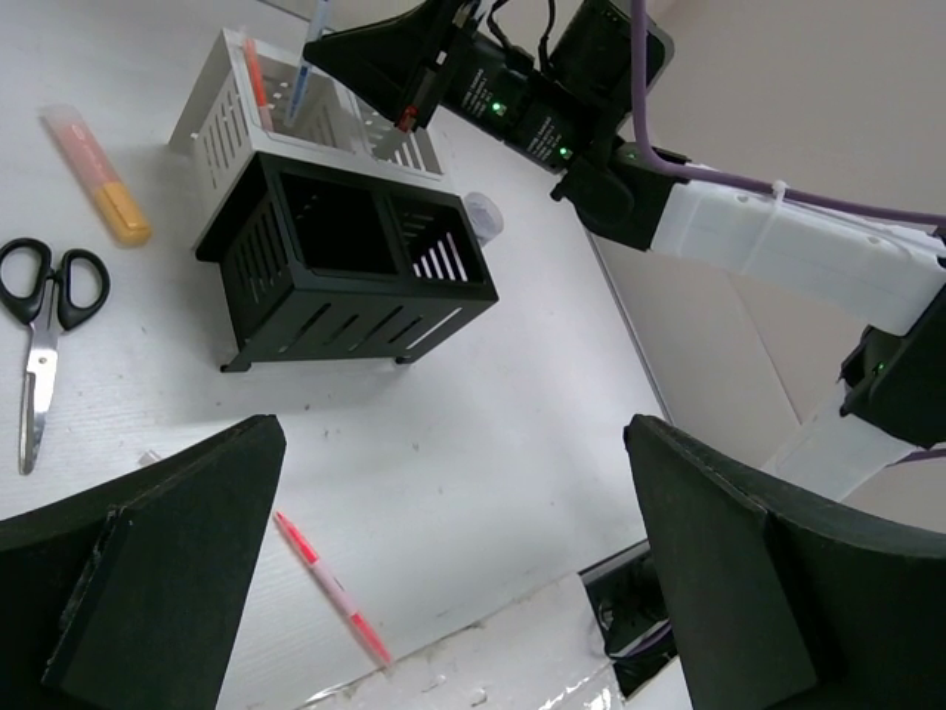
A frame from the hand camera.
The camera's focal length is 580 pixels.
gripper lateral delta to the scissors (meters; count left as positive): 0.28
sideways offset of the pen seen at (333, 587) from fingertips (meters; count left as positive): 0.10
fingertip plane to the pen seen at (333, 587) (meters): 0.06
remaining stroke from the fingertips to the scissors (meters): 0.17
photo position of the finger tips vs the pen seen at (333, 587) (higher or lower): higher
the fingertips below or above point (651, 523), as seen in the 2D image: above
